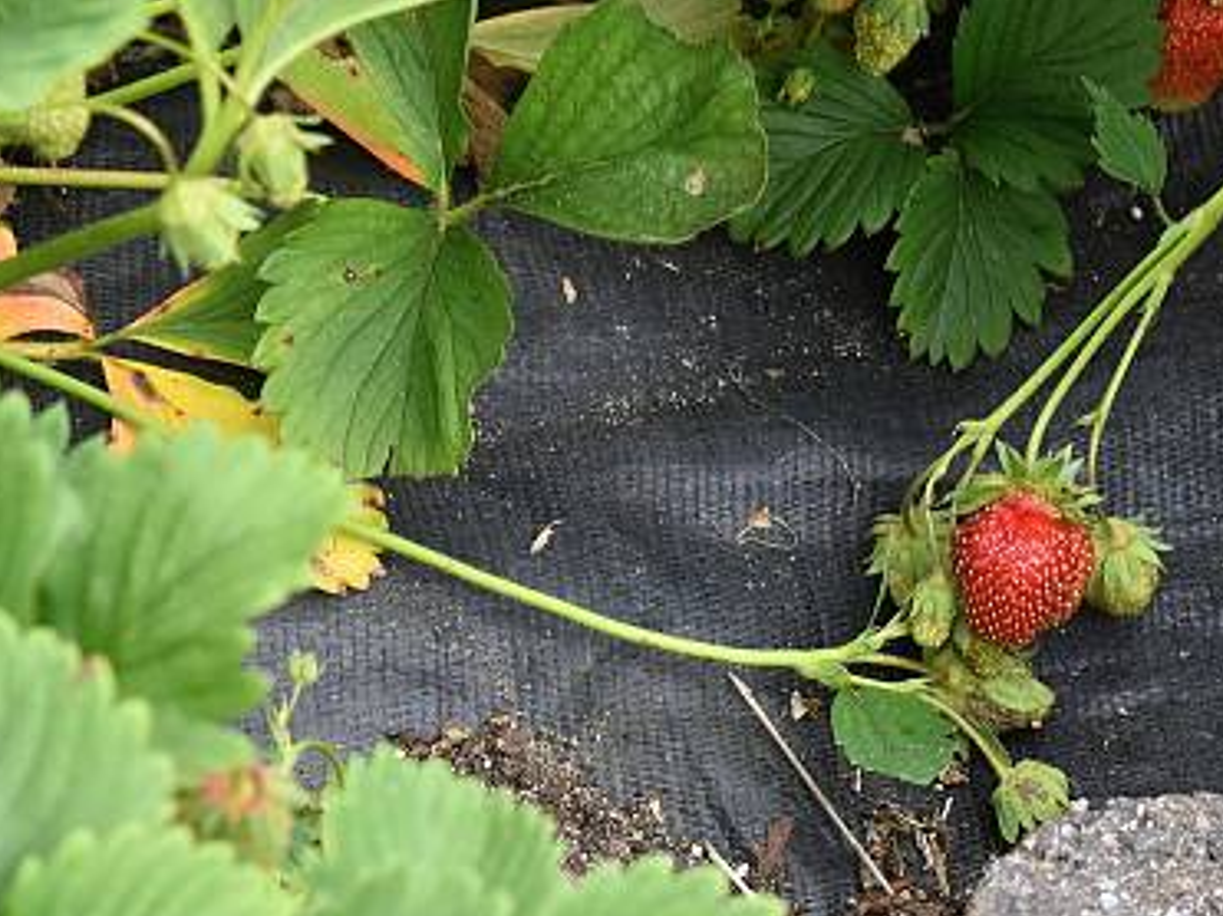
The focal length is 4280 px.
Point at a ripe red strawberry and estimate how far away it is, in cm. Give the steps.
Position in the image: (1020, 565)
Edges: (1003, 644), (1036, 492)
Size in the image = sqrt((1036 - 1003)^2 + (644 - 492)^2) = 156 px
Physical size ≈ 3.1 cm
Distance from the camera = focal length * physical size / size in the image = 4280 * 3.1 / 156 = 85.1 cm
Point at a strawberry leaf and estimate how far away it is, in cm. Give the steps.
Position in the image: (974, 261)
Edges: (937, 360), (1073, 80)
Size in the image = sqrt((1073 - 937)^2 + (360 - 80)^2) = 311 px
Physical size ≈ 6.5 cm
Distance from the camera = focal length * physical size / size in the image = 4280 * 6.5 / 311 = 89.5 cm
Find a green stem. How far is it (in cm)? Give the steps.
Position in the image: (608, 621)
Edges: (344, 528), (858, 654)
Size in the image = sqrt((858 - 344)^2 + (654 - 528)^2) = 529 px
Physical size ≈ 10.3 cm
Distance from the camera = focal length * physical size / size in the image = 4280 * 10.3 / 529 = 83.3 cm
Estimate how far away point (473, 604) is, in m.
0.845
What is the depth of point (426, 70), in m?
0.809
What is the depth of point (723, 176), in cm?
81.1
